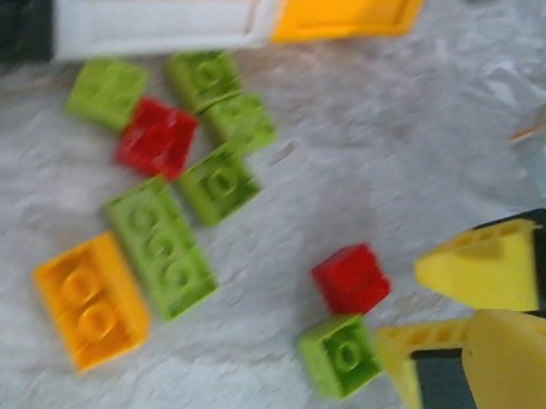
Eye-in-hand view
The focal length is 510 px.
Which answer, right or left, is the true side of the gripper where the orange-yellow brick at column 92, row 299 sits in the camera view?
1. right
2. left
2

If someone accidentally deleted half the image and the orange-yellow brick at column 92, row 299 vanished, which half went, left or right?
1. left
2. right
1

